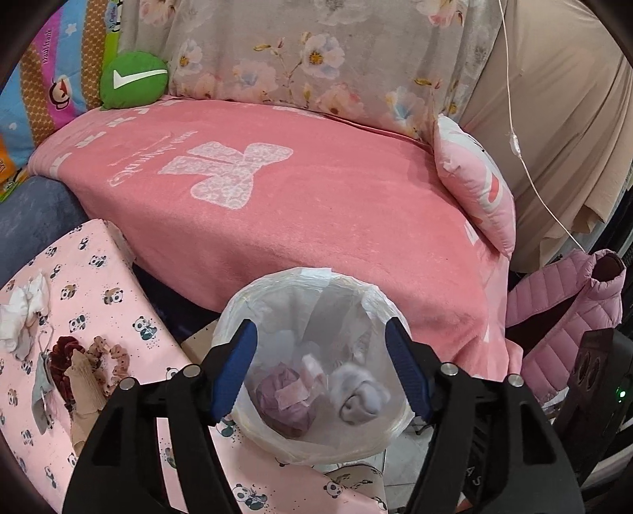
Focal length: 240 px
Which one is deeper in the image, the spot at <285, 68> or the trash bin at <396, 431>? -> spot at <285, 68>
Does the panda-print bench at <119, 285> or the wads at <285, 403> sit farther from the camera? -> wads
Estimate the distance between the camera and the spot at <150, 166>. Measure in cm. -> 37.6
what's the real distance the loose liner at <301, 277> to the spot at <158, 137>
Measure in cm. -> 54.9
